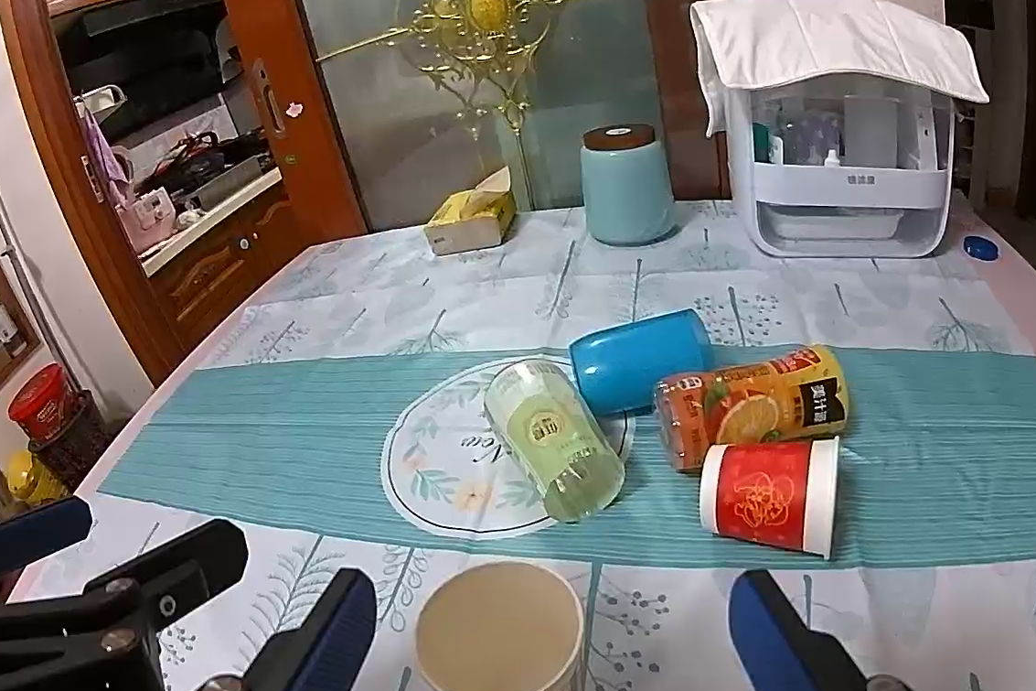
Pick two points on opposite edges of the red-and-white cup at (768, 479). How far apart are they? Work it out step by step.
Physical size ≈ 5.6 cm
Opposite edges: (764, 544), (771, 443)
Size in the image = √((771 − 764)² + (544 − 443)²) = 101 px
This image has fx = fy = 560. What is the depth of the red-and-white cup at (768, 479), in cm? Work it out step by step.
Depth = focal length × physical size ÷ size in the image = 560 × 5.6 ÷ 101 = 31.0 cm
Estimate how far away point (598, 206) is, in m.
0.640
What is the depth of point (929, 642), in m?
0.244
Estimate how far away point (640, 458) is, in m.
0.395
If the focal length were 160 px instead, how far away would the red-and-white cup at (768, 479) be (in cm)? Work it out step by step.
Depth = focal length × physical size ÷ size in the image = 160 × 5.6 ÷ 101 = 8.9 cm
